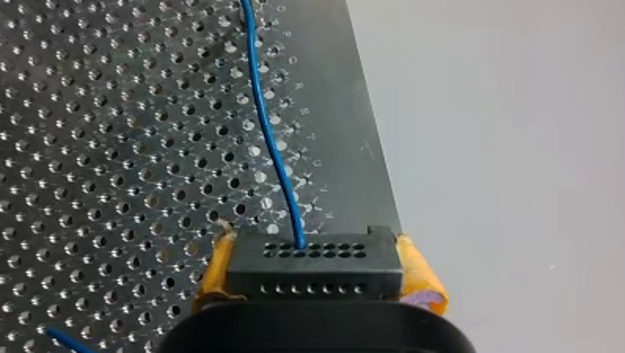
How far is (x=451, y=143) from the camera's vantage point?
36.0 centimetres

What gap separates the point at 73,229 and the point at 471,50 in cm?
32.3

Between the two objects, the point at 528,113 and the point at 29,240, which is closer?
the point at 29,240

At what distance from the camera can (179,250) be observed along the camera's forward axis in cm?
33.5

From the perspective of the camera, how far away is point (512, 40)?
1.219ft

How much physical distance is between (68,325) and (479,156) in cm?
32.1

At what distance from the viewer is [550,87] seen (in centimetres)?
37.0

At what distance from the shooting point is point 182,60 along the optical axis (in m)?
0.351

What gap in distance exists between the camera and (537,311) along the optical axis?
0.352m

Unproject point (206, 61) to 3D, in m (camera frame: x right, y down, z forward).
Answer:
(-0.078, -0.085, 0.351)

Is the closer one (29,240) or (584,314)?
(29,240)

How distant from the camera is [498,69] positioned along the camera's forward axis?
0.368 m

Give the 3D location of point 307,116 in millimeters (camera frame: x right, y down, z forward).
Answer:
(-4, -44, 351)

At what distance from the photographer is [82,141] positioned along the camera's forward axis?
1.114 ft

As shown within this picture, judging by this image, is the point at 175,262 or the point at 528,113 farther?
the point at 528,113

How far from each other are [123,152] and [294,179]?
0.125 meters

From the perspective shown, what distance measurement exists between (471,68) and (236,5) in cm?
18.6
